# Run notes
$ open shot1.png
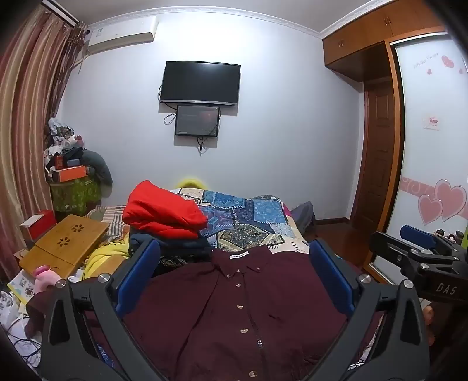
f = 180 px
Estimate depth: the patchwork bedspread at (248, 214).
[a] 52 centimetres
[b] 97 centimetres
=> [b]
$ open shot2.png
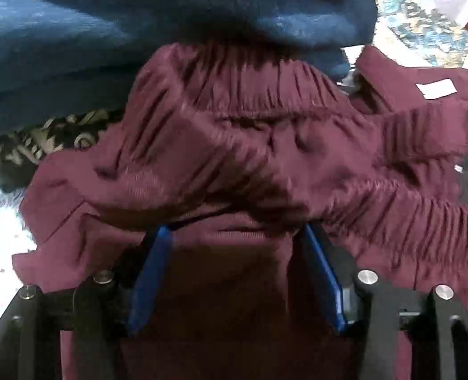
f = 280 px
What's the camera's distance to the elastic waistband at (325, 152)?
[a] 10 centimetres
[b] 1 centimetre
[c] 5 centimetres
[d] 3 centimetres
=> [a]
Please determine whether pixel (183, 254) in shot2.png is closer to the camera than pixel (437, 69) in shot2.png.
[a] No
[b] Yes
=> [b]
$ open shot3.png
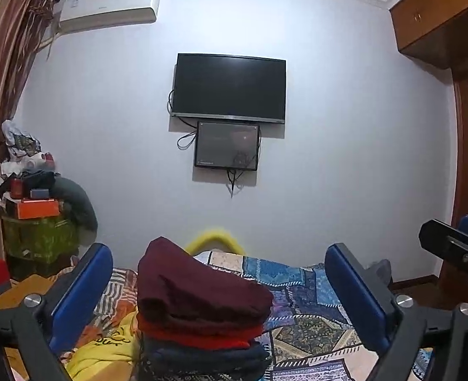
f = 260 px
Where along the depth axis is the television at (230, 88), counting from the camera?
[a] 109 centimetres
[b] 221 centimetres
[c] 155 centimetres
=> [c]
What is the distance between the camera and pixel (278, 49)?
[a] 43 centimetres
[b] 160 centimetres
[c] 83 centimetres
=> [b]
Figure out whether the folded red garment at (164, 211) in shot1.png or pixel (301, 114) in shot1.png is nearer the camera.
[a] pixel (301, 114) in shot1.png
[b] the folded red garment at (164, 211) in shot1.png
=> [b]
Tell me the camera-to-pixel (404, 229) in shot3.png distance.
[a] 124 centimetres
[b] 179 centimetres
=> [b]
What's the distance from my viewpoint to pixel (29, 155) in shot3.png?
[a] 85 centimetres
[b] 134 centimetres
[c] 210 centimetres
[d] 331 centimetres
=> [b]
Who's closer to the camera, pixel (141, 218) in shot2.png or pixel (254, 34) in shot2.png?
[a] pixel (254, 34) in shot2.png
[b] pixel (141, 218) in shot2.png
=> [a]
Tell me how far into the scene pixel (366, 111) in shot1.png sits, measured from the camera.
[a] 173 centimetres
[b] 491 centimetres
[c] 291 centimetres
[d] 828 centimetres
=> [a]
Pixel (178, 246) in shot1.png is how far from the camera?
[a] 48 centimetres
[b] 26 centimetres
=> [a]
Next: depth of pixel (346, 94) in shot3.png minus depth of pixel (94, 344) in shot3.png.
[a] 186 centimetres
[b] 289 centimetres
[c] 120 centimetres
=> [c]
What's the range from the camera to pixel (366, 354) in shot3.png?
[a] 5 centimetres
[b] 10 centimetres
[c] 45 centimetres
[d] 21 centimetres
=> [c]
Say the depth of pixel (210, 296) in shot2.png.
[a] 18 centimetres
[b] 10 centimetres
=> [b]
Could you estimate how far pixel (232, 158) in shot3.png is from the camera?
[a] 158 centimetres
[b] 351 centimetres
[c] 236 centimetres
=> [a]
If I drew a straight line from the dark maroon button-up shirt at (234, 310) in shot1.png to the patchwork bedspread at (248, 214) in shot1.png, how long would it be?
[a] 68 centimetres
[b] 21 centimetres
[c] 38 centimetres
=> [a]
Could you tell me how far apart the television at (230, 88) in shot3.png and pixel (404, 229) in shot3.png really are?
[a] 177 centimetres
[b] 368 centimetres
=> [a]
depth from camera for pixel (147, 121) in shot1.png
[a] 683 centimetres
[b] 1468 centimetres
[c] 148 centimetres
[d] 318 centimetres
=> [c]
